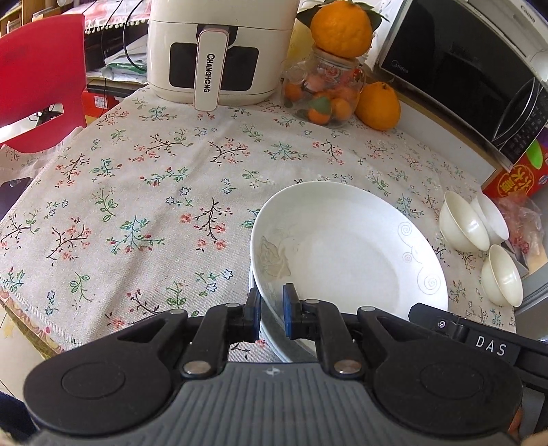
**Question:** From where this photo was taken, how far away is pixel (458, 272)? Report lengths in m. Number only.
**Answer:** 0.306

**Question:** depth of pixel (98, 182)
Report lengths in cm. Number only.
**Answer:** 23.9

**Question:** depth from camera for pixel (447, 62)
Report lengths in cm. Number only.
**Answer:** 34.4

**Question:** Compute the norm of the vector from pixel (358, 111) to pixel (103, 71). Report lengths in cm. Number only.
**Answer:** 77.7

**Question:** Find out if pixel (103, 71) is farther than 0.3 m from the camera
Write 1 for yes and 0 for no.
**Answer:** 1

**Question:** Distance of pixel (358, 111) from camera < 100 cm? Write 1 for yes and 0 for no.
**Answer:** 1

